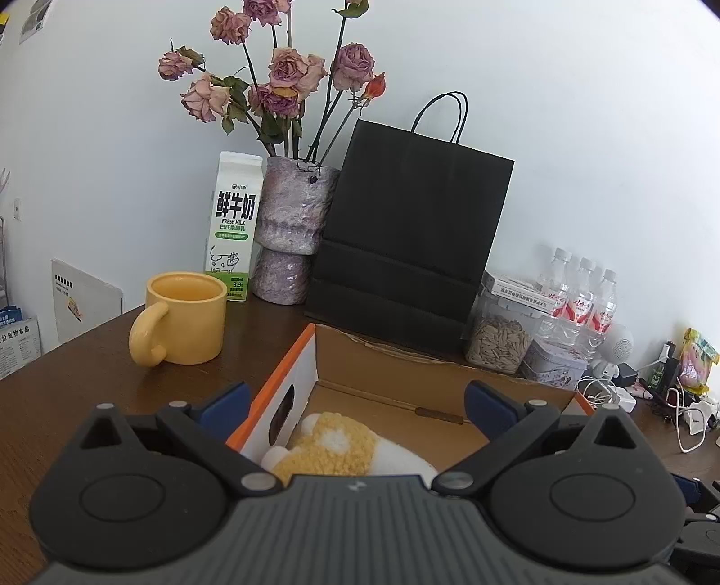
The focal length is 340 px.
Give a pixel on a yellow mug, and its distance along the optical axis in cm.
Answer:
[182, 324], 31.0 cm

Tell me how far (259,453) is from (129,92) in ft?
3.07

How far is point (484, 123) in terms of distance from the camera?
52.2 centimetres

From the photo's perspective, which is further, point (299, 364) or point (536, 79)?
point (536, 79)

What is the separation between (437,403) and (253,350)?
229 mm

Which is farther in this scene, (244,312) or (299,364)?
(244,312)

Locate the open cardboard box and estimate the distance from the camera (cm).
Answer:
(396, 360), 34.8 cm

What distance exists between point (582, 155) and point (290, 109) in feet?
1.76

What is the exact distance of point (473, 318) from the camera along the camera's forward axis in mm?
541

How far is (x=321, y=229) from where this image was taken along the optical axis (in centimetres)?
53.4

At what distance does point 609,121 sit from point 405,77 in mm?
428

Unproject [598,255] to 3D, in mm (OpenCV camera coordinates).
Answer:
(481, -90, 544)

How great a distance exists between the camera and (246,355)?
38.9cm

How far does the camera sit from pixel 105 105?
62.3 cm

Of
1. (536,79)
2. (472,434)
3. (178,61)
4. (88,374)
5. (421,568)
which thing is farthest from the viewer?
(536,79)

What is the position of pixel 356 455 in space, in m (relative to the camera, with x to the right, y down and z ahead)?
(-0.001, 0.103, 0.206)

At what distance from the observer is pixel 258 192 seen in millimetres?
476

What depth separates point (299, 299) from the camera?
575 mm

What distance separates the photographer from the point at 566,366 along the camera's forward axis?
48.0 centimetres
